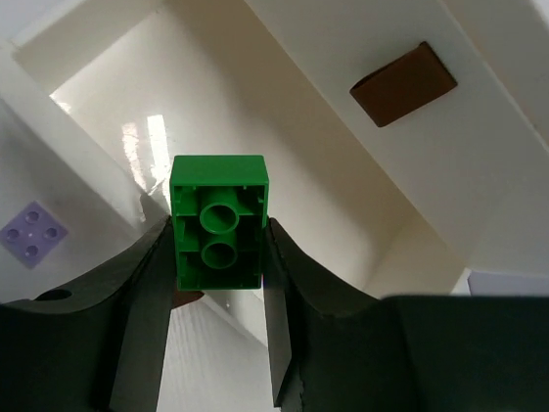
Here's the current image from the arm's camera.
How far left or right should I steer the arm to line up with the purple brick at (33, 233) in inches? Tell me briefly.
5.1 inches left.

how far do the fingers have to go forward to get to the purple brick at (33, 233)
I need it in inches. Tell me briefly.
2.0 inches or so.

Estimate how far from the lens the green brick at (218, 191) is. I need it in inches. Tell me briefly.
The depth is 5.0 inches.

